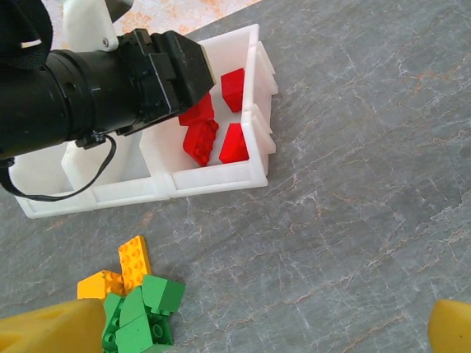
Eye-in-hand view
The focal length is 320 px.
<question>To put the small green brick at x=161, y=293 at the red studded plastic brick at x=231, y=81, which way in the frame must it move? Answer with up or down.
Options: up | down</question>
<answer>up</answer>
<question>Looking at the image, are the gripper's fingertips to the left or to the right of the small green brick at x=161, y=293?
Options: left | right</question>
<answer>right</answer>
<question>In the frame, are the gripper jaws left or right of the red studded plastic brick at x=231, y=81?
Options: right | left</question>
<answer>right</answer>
